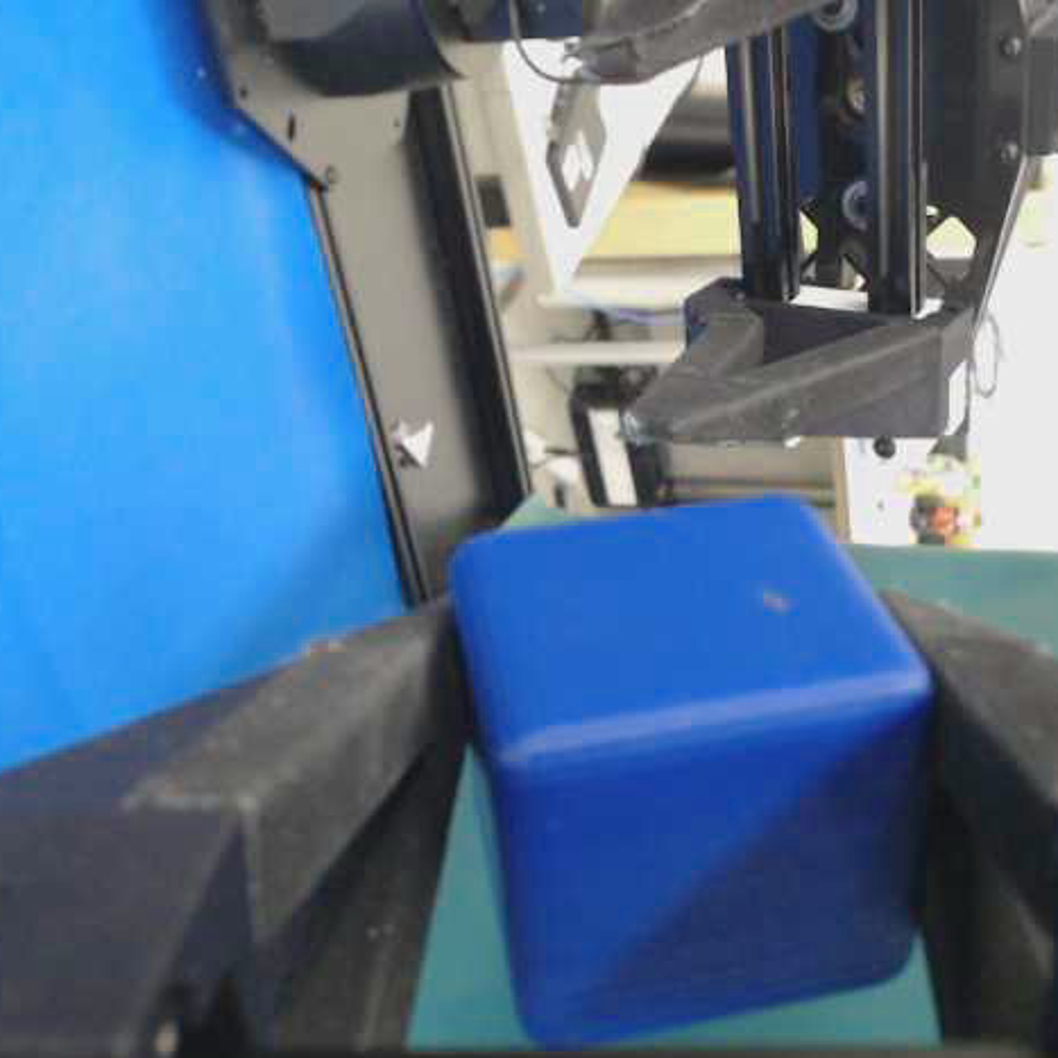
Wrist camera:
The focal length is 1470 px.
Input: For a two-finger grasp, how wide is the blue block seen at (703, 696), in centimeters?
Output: 3.8
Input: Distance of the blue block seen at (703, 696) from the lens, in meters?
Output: 0.124
